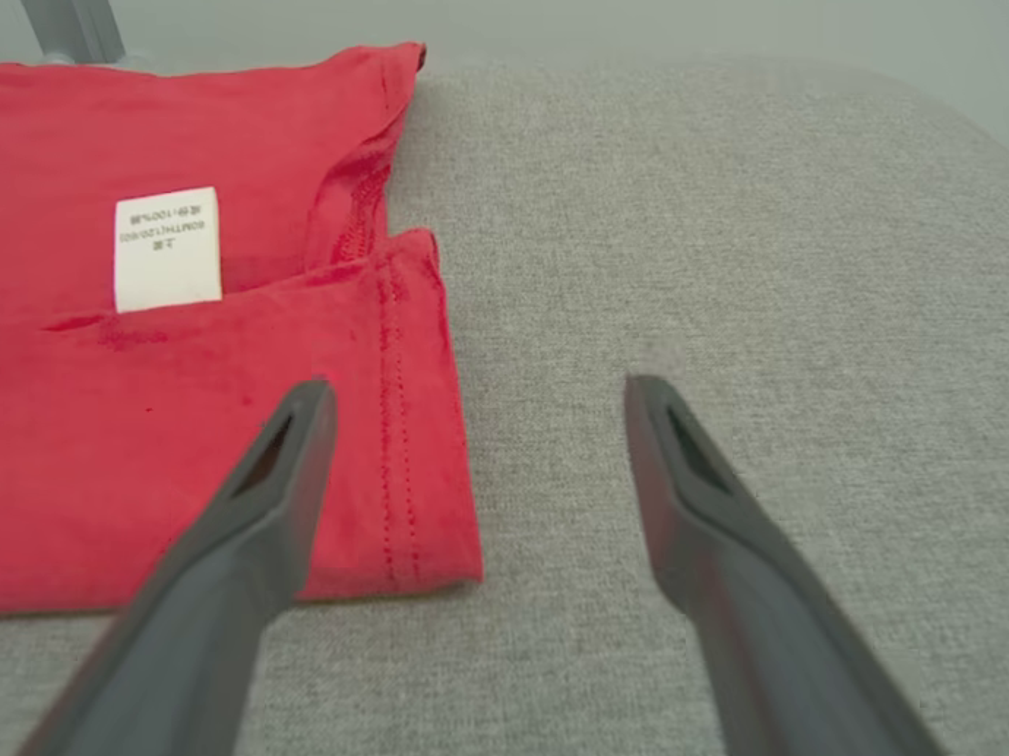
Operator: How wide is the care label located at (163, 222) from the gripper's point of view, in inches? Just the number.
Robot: 1.1
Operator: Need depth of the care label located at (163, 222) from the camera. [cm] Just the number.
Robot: 18.9
